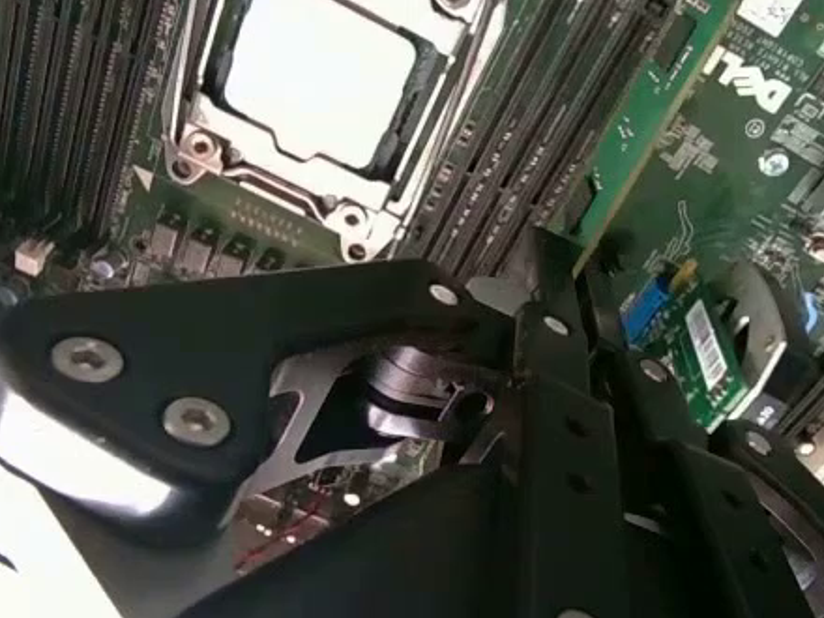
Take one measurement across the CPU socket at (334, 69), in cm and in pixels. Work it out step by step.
Real span ≈ 7.6 cm
Opposite edges: (183, 26), (463, 107)
Span in the image = sqrt((463 - 183)^2 + (107 - 26)^2) = 291 px
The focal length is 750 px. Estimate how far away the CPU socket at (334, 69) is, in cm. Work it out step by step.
Depth = focal length * real span / span in the image = 750 * 7.6 / 291 = 19.6 cm
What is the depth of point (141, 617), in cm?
6.7
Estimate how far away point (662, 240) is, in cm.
22.1
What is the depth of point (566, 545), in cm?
7.5
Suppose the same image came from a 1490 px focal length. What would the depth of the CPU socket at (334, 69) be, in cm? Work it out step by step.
Depth = focal length * real span / span in the image = 1490 * 7.6 / 291 = 38.9 cm
